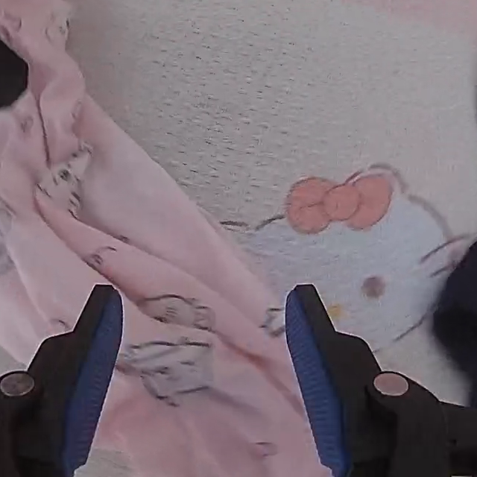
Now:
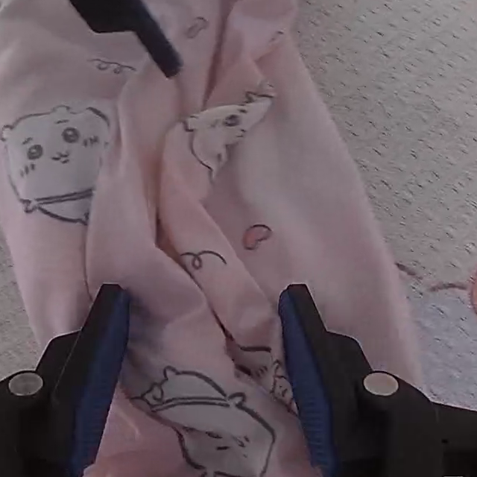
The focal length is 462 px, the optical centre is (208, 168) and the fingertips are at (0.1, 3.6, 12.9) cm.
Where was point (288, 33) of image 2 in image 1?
[85, 98]
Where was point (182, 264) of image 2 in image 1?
[90, 264]
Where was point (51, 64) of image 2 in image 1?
out of view
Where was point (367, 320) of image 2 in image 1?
[214, 267]
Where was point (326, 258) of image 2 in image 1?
[170, 236]
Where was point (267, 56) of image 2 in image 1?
[76, 123]
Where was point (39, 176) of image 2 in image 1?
out of view
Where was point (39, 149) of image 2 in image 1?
out of view
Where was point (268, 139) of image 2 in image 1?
[99, 177]
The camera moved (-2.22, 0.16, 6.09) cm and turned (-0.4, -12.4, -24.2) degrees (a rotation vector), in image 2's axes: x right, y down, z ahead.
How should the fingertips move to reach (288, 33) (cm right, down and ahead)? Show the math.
In image 1: (85, 98)
Lens distortion: too large to triangulate
Depth ≈ 16.6 cm
Right of the camera ≈ 3.0 cm
Down from the camera ≈ -5.1 cm
From the fingertips = (right, down, depth) − fingertips = (3.0, -5.1, 16.6) − (0.1, 3.6, 12.9) = (2.9, -8.7, 3.7) cm
Would the fingertips close on that exact spot? no
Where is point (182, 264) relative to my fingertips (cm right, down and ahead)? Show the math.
In image 1: (90, 264)
Lens distortion: too large to triangulate
Depth ≈ 12.4 cm
Right of the camera = (x − centre x) × depth / focal length = (182 − 208) × 12.4 / 462 = -0.7 cm
Down from the camera = (y − centre y) × depth / focal length = (264 − 168) × 12.4 / 462 = 2.6 cm
From the fingertips = (right, down, depth) − fingertips = (-0.7, 2.6, 12.4) − (0.1, 3.6, 12.9) = (-0.8, -1.0, -0.5) cm
Would the fingertips close on that exact spot? maybe
